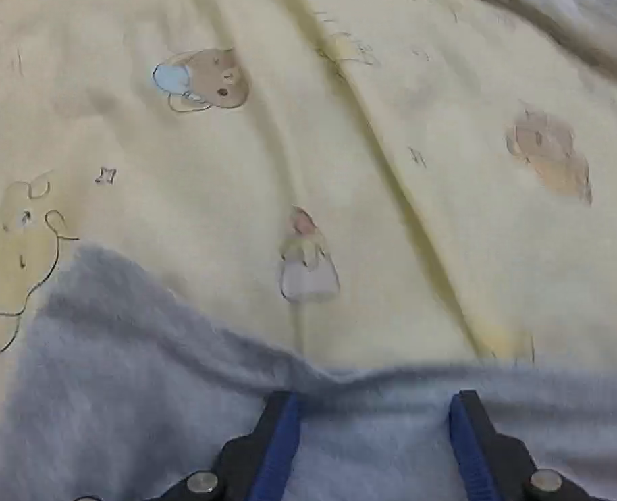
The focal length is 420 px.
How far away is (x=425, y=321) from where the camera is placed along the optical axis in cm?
12.6

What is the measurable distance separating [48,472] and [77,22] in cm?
23.4

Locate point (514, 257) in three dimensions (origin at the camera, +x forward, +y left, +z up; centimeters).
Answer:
(14.7, -7.9, -0.2)

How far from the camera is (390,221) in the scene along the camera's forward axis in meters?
0.146

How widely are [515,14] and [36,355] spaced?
39.7 cm

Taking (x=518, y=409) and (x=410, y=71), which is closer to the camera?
(x=518, y=409)

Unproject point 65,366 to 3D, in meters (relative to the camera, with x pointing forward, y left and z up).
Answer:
(0.097, 0.068, -0.029)

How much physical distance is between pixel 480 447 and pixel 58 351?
0.366 ft

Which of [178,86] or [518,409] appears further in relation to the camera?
[178,86]

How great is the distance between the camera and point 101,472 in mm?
86

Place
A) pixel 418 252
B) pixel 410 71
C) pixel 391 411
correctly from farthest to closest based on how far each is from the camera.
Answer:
pixel 410 71 > pixel 418 252 > pixel 391 411

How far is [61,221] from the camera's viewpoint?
12.5cm

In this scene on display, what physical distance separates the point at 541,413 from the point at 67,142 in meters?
0.197

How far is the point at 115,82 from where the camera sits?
16.5 centimetres

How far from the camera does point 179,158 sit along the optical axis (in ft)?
0.481

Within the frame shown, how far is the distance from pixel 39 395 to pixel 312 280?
0.089 m

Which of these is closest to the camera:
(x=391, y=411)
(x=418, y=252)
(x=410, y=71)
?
(x=391, y=411)

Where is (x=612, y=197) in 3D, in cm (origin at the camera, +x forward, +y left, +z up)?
(18.6, -16.8, 3.4)

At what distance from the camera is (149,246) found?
126 mm

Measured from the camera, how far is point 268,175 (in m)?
0.148

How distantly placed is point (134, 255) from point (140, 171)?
0.116ft

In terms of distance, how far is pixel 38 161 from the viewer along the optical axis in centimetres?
13.6

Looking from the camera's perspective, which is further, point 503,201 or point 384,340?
point 503,201
